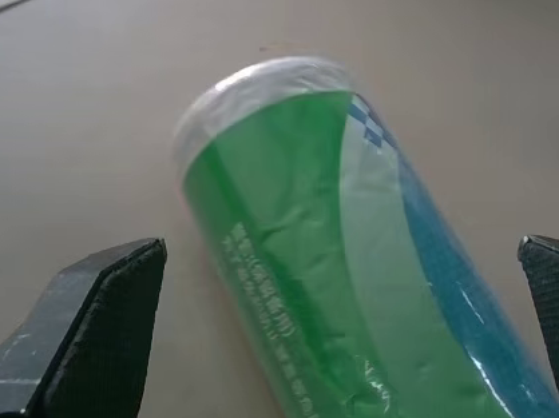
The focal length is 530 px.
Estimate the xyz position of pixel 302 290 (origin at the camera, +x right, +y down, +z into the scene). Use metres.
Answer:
(0.005, 0.019, 0.121)

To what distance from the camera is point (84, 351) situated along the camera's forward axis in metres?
0.066

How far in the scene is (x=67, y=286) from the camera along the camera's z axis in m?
0.074

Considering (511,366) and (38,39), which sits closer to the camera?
(511,366)

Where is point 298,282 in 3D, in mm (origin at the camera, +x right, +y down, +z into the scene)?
(5, 17, 122)

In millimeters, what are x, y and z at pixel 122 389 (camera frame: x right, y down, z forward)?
(-23, 26, 76)

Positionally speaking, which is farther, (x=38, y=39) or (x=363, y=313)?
(x=38, y=39)

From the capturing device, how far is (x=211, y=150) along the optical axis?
0.140m

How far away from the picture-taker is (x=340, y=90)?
0.473 feet

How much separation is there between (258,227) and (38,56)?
0.391 ft

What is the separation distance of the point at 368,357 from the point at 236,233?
0.045 meters

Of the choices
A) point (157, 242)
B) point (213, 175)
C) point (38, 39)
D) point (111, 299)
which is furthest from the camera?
point (38, 39)

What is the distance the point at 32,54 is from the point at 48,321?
156mm

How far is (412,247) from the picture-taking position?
0.123 metres

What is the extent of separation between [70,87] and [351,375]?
14.2 centimetres

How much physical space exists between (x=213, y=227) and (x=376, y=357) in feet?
0.176

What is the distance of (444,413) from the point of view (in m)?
0.104

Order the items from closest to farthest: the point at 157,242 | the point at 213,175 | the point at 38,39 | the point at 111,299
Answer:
the point at 111,299, the point at 157,242, the point at 213,175, the point at 38,39

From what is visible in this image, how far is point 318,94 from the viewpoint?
0.141 meters

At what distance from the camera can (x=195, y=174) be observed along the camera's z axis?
0.142m

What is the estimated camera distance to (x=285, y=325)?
0.121m
